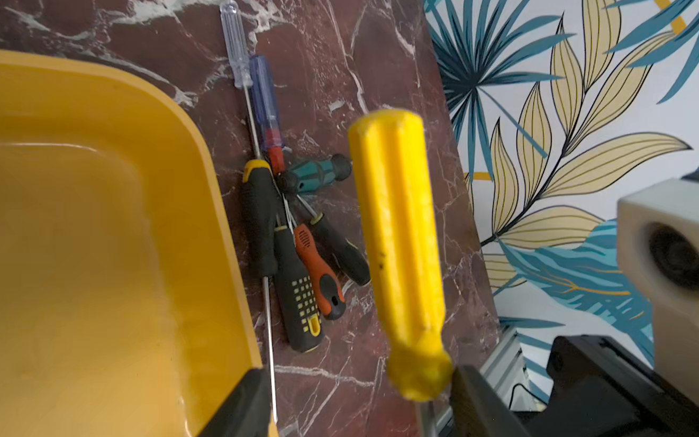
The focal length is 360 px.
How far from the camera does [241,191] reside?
0.294 metres

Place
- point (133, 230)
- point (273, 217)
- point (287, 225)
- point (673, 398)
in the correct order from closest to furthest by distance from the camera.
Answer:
point (673, 398) < point (133, 230) < point (273, 217) < point (287, 225)

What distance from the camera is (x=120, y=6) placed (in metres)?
0.242

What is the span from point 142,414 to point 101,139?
148 millimetres

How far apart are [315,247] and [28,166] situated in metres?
0.199

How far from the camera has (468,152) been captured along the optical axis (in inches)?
29.29

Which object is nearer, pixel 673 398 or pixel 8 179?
pixel 673 398

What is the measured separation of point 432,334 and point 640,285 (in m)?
0.084

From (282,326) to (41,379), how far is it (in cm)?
15.3

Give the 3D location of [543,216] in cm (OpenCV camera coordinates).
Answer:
(36.7, -0.6, 66.5)

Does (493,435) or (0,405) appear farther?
(0,405)

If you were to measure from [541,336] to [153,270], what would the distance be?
2.291 ft

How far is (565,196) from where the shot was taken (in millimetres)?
636

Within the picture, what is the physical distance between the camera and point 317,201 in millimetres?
363

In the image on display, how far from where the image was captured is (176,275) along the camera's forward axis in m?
0.227

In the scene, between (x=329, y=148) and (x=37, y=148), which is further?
(x=329, y=148)

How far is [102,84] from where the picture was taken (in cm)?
17.0

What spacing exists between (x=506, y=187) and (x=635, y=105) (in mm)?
243

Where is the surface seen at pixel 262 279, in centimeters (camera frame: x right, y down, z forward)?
(-6.8, 4.3, 28.9)

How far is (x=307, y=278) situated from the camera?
0.300 m

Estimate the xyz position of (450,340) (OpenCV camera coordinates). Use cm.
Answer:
(14.3, 15.9, 51.6)

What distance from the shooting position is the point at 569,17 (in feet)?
1.973

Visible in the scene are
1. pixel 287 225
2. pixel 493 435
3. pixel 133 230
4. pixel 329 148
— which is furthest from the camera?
pixel 329 148
